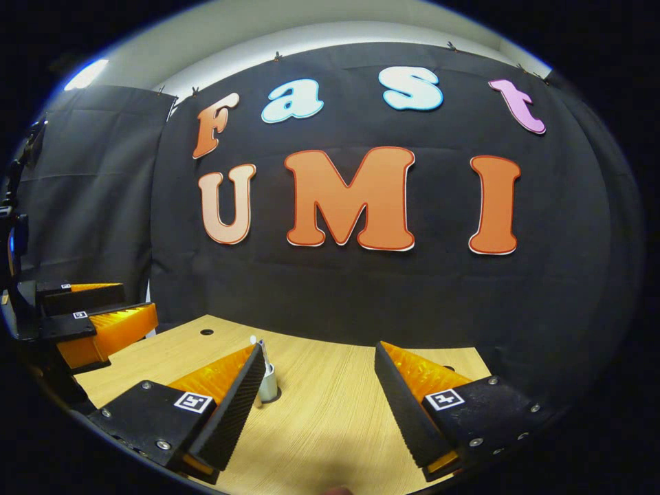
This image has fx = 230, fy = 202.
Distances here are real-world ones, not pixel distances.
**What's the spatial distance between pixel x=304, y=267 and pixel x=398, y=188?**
372 mm

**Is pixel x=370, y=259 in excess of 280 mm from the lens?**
yes

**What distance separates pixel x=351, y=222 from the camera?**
616 mm

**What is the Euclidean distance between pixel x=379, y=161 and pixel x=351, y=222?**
209 mm

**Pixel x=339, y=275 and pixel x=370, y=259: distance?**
105 mm

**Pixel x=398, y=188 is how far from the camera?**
569 mm

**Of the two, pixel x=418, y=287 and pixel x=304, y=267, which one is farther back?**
pixel x=304, y=267

